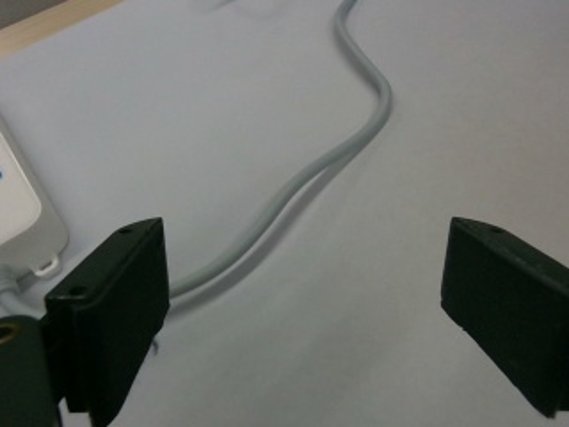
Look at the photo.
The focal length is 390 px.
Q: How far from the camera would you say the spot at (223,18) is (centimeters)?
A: 33.1 cm.
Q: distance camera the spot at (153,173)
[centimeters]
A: 23.2 cm.
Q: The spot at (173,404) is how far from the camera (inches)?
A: 6.3 in.
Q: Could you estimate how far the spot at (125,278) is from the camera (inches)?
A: 3.0 in.
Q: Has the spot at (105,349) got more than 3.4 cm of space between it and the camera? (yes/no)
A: Yes.
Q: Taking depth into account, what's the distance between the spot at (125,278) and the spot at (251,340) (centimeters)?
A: 10.9 cm.
